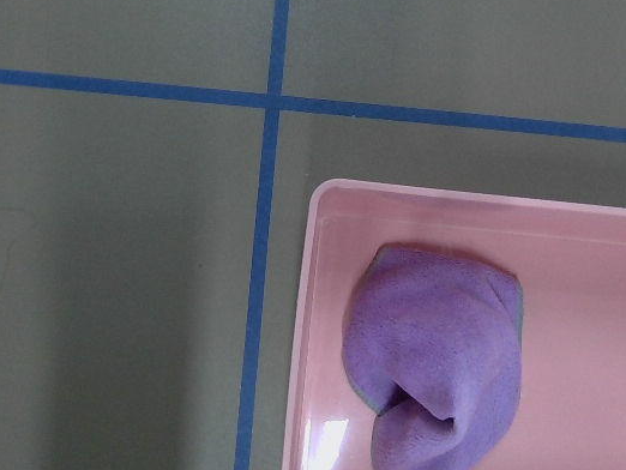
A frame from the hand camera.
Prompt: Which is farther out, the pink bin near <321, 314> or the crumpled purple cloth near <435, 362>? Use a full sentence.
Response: Checking the pink bin near <321, 314> against the crumpled purple cloth near <435, 362>, the farther from the camera turns out to be the pink bin.

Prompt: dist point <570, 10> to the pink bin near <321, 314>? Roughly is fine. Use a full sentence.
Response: Measured point to point, point <570, 10> and the pink bin near <321, 314> are 281 mm apart.

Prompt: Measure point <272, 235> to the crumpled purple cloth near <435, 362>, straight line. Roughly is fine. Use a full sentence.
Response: The crumpled purple cloth near <435, 362> lies at a distance from point <272, 235> of about 144 mm.

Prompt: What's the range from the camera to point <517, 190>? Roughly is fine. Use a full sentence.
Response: The camera sees point <517, 190> at a depth of 392 mm.

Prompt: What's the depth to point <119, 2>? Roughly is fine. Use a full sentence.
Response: In this image, the depth of point <119, 2> is roughly 386 mm.

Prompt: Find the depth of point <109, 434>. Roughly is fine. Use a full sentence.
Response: Measured from the camera, point <109, 434> is 378 mm away.

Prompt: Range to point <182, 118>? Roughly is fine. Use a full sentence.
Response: Point <182, 118> is at a depth of 385 mm.

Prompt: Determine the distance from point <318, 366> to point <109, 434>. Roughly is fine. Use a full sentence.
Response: The straight-line distance between point <318, 366> and point <109, 434> is 149 mm.

